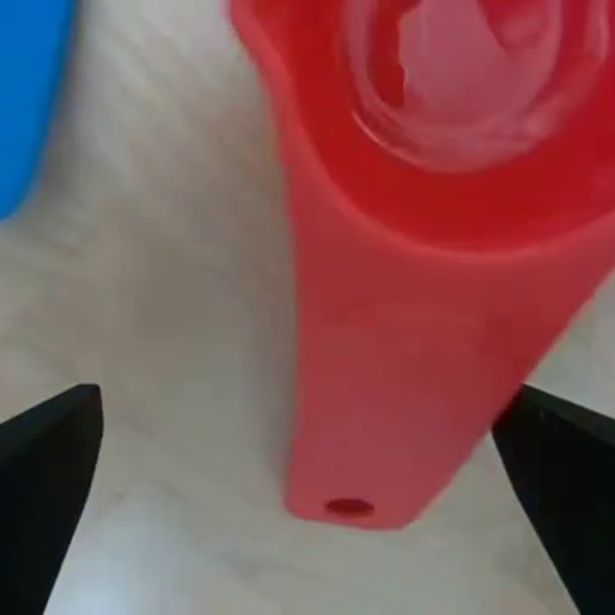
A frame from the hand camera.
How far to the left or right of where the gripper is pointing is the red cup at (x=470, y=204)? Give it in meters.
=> The horizontal offset in the image from the tool tip to the red cup at (x=470, y=204) is 0.027 m to the right.
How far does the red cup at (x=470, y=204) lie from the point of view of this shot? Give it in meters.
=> The red cup at (x=470, y=204) has a depth from the camera of 0.090 m.
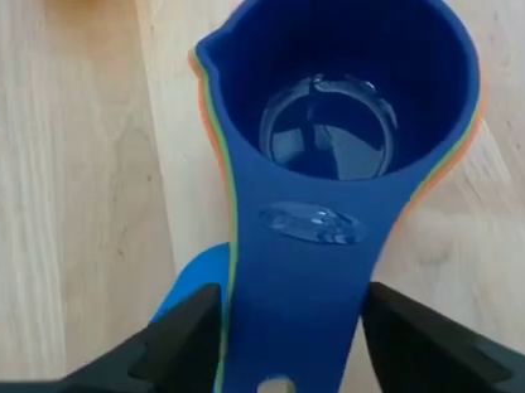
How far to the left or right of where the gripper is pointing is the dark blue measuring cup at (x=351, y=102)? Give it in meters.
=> The horizontal offset in the image from the tool tip to the dark blue measuring cup at (x=351, y=102) is 0.024 m to the right.
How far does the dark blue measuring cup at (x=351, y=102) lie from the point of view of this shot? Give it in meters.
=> The dark blue measuring cup at (x=351, y=102) has a depth from the camera of 0.140 m.
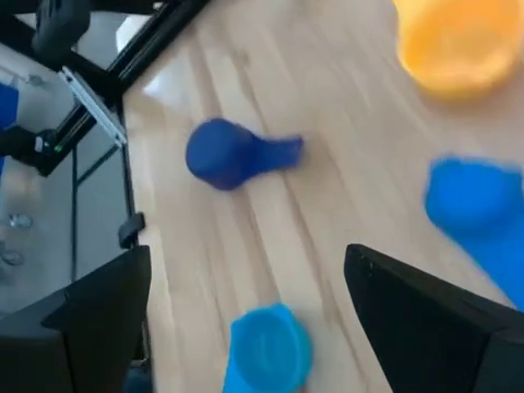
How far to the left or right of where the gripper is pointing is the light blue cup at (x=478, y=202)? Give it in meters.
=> The horizontal offset in the image from the tool tip to the light blue cup at (x=478, y=202) is 0.152 m to the right.
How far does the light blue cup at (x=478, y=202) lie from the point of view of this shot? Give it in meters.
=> The light blue cup at (x=478, y=202) has a depth from the camera of 0.215 m.
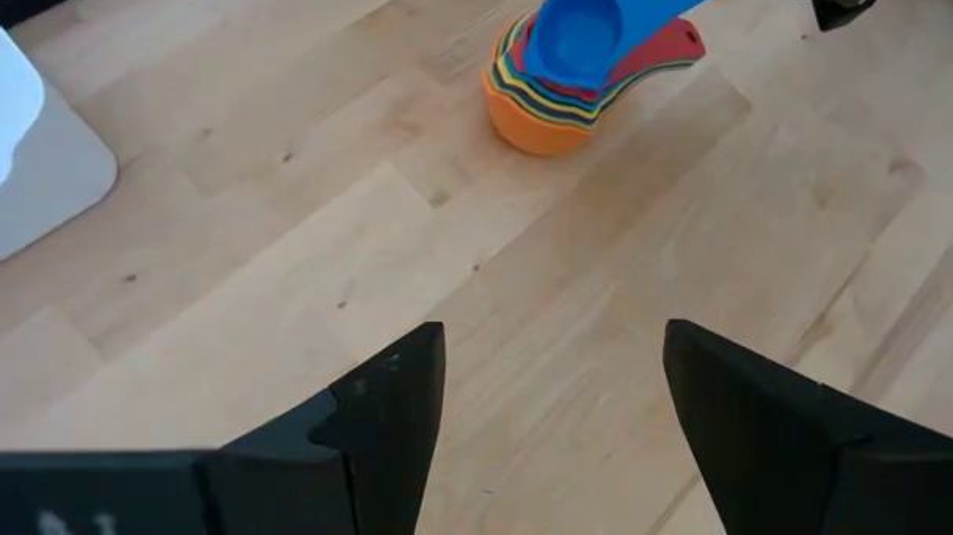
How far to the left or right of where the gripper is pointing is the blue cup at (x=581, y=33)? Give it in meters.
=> The horizontal offset in the image from the tool tip to the blue cup at (x=581, y=33) is 0.030 m to the right.
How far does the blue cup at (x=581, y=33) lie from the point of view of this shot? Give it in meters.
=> The blue cup at (x=581, y=33) has a depth from the camera of 0.276 m.
